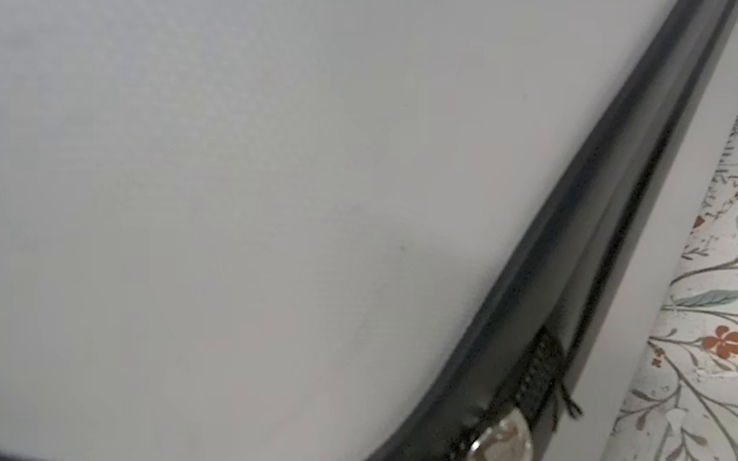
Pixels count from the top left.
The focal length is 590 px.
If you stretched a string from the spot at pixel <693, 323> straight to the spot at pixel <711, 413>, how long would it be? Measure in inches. 1.6
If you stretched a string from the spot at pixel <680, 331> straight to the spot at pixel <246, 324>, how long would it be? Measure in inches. 8.1
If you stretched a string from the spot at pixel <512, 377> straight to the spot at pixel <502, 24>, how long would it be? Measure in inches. 2.0
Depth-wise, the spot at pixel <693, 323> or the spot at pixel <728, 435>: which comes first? spot at pixel <728, 435>
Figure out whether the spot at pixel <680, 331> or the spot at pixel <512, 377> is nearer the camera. spot at pixel <512, 377>
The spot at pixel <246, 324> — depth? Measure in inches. 2.6
